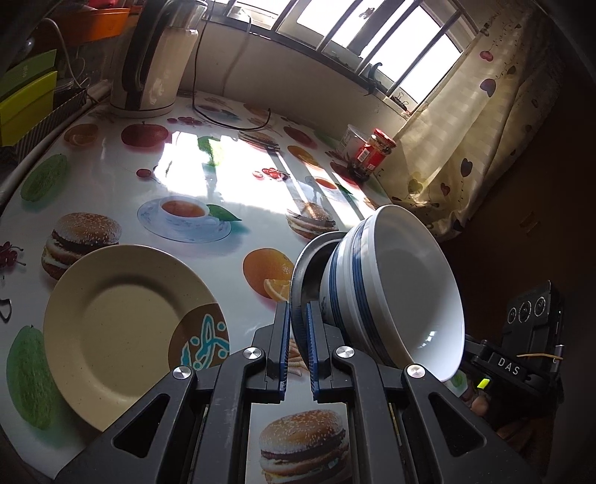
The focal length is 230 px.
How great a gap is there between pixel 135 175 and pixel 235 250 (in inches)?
6.63

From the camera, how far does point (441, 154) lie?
21.66 inches

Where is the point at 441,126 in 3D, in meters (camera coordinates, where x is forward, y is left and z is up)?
(0.523, -0.446, 0.380)

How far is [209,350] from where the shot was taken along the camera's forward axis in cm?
14.3

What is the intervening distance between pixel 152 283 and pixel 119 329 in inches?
1.84

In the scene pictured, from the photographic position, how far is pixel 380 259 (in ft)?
0.485

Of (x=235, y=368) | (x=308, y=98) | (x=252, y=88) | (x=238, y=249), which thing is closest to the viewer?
(x=235, y=368)

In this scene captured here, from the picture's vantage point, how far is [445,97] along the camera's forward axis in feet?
1.565

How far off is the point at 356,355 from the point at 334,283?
39 mm

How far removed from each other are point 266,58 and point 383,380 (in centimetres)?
67.8

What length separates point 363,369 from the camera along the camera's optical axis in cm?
6.6

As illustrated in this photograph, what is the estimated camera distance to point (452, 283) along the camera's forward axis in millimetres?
146

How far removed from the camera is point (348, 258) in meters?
0.103

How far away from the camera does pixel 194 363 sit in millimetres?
134

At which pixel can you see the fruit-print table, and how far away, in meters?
[123,186], 0.208 meters

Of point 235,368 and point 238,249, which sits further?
point 238,249

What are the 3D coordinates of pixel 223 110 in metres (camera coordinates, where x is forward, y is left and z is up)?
(0.444, 0.170, 0.325)

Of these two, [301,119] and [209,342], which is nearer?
[209,342]
